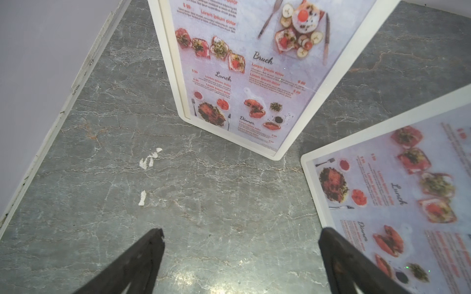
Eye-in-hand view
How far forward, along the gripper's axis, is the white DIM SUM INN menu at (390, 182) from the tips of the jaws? 2.1 in from the fingertips.
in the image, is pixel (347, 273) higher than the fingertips No.
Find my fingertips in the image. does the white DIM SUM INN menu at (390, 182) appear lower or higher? In the image, the white DIM SUM INN menu at (390, 182) appears higher than the fingertips.
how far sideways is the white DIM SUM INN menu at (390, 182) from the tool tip I'd say 5.3 in to the right.
